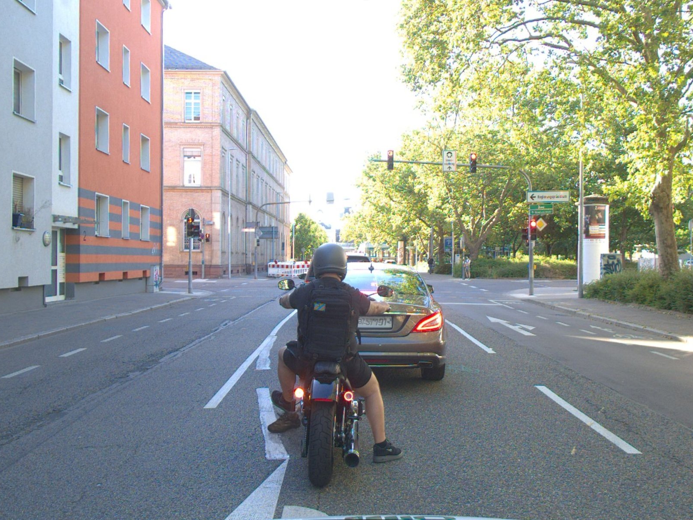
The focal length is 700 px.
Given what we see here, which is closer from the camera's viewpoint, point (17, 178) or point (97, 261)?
point (17, 178)

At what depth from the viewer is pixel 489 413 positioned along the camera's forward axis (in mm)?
6965

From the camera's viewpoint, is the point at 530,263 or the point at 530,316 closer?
the point at 530,316

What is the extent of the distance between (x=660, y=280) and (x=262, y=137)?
52887mm

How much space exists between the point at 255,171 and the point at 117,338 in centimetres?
5138

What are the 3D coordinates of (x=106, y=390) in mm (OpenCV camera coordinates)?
(-2877, 1491, 8460)

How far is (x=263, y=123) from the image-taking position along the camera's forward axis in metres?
65.5

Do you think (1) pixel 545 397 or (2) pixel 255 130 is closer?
(1) pixel 545 397

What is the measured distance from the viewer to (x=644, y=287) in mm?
21083

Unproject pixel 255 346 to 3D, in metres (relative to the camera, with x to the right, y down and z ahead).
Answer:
(-1.59, 1.45, 12.31)

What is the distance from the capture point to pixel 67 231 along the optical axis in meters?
22.1

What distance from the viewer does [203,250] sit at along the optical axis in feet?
159

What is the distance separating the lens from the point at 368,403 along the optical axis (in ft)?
17.0

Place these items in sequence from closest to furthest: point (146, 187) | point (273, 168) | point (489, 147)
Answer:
point (146, 187) → point (489, 147) → point (273, 168)

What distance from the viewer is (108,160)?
24.5m

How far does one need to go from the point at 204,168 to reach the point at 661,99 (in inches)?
1406

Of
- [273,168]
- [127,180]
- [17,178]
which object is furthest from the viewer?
[273,168]

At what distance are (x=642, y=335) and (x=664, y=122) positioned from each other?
6.78 m

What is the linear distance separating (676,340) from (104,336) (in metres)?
11.5

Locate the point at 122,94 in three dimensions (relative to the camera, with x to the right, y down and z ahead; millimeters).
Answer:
(-8237, -5808, 25930)

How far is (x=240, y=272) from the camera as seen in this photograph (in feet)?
187

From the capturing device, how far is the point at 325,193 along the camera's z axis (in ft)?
170

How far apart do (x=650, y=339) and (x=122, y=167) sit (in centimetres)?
1938
